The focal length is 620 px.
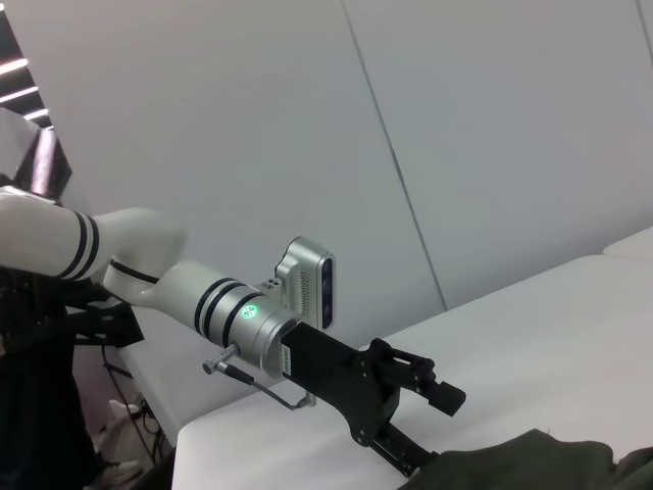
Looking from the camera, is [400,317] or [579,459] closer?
[579,459]

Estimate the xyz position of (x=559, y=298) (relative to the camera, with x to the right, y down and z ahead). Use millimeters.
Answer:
(262, 60, 718)

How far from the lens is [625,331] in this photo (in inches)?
22.52

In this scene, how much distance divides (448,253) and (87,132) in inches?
19.62

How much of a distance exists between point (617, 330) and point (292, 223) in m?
0.418

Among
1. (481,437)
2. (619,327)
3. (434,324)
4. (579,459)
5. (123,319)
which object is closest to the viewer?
(579,459)

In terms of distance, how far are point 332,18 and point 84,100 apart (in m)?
0.329

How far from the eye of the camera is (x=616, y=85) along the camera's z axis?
0.877 m

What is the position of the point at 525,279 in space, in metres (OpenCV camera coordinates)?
(0.275, 0.047, 0.883)

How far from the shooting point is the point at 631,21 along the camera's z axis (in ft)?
2.848

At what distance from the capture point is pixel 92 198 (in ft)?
2.512

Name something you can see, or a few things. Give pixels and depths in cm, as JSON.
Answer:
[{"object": "grey panelled wall", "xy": [459, 123], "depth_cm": 85.7}, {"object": "shirt", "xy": [531, 460], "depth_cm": 40.8}]

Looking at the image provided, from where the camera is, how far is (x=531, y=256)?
0.884 metres

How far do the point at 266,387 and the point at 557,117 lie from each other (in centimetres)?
54.4

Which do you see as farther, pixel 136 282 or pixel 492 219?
pixel 492 219

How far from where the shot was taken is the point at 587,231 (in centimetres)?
89.0

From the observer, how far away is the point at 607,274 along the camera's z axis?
73.7 centimetres

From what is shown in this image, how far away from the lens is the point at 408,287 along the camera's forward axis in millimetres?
868
